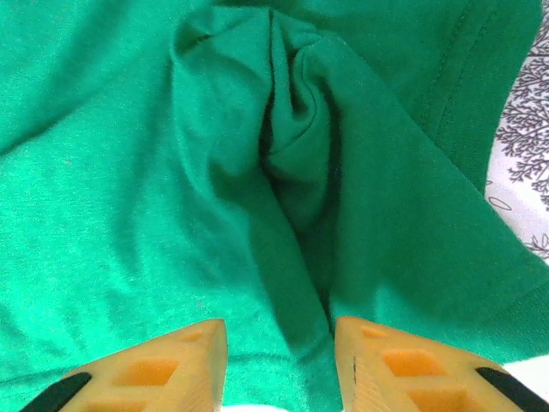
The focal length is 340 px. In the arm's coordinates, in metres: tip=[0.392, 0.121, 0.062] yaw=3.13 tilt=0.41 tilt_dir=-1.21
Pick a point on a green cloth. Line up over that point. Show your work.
Green cloth: at (266, 166)
Going straight down, the gripper lands at: (291, 302)
Error right in the image ≈ -0.009 m
Error up in the image ≈ 0.048 m
Image right, in the arm's axes = (cos(yaw), sin(yaw)) = (cos(3.13), sin(3.13)) = (-1.000, 0.012)
Image up, in the arm's axes = (-sin(yaw), cos(yaw)) = (-0.012, -1.000)
Move = error right × image right + error up × image up = -0.009 × (-1.000, 0.012) + 0.048 × (-0.012, -1.000) = (0.008, -0.048) m
Target = tip + move = (0.392, 0.121) + (0.008, -0.048) = (0.400, 0.073) m
Distance to move = √(0.008² + (-0.048)²) = 0.049 m
Lined up before moving (within 0.02 m)? 0.049 ≥ 0.02, so no
